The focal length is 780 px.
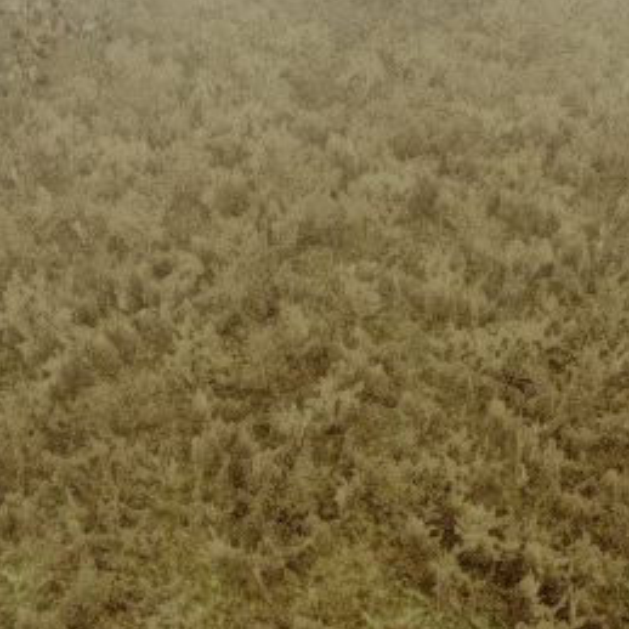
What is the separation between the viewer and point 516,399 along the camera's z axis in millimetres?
5593

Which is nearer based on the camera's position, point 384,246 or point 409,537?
point 409,537

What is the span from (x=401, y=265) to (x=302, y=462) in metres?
2.13

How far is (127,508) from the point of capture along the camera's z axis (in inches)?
195

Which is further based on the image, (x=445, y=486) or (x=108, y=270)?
(x=108, y=270)

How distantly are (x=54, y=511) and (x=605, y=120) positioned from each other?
6071 mm

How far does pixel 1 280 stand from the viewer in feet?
18.8

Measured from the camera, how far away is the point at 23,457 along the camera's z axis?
5150 millimetres

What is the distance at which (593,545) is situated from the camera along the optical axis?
4722mm

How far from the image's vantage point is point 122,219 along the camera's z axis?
6.07 metres

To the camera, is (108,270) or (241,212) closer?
(108,270)

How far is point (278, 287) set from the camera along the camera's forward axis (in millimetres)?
6237

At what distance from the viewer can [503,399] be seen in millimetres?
5788

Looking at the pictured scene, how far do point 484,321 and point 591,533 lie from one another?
172 centimetres

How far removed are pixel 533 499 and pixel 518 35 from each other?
16.9 ft

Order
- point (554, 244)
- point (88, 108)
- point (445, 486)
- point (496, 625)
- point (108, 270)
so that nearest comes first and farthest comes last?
1. point (496, 625)
2. point (445, 486)
3. point (108, 270)
4. point (554, 244)
5. point (88, 108)

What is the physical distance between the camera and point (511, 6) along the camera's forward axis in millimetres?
8339

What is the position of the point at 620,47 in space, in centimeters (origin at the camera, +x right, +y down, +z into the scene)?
(332, -294, 859)

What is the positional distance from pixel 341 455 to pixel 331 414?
287 mm

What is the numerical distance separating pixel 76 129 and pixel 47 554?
4386 millimetres

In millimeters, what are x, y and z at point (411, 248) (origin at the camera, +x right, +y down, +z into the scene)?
(794, -567, 6575)

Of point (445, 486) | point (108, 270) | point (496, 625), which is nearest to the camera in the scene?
point (496, 625)

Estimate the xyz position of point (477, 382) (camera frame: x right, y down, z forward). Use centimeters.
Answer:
(114, 46, 571)
